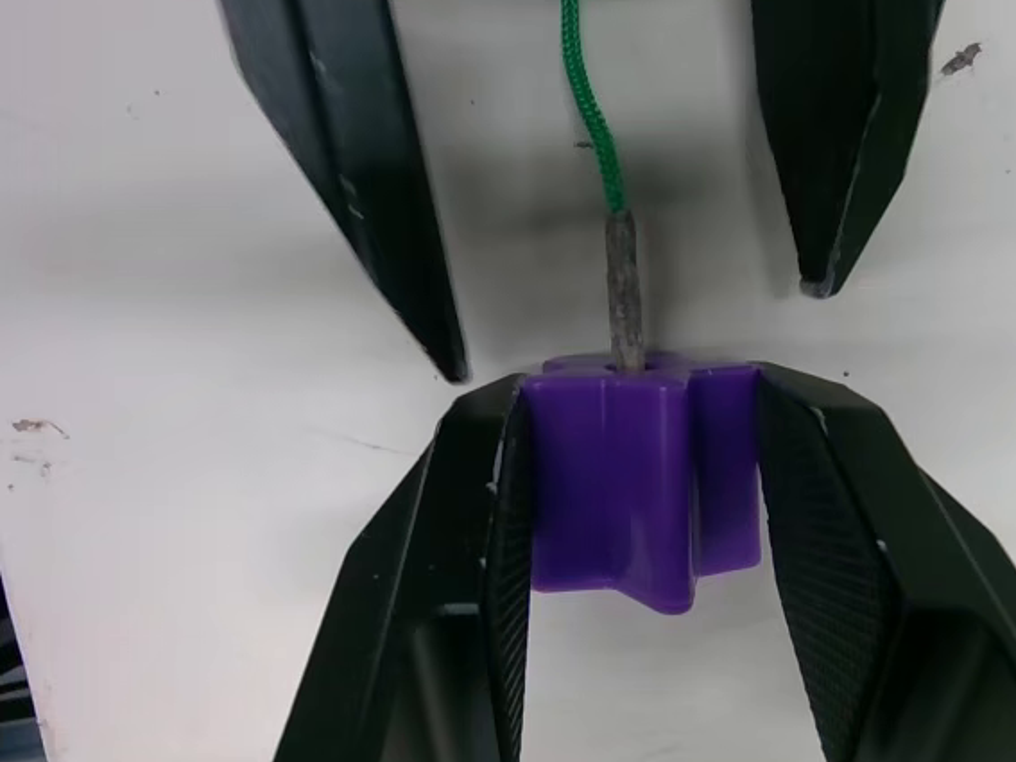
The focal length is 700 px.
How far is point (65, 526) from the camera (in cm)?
10.5
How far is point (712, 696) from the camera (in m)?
0.096
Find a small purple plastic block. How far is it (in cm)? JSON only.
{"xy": [647, 484], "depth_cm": 8.5}
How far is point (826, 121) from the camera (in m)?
0.083
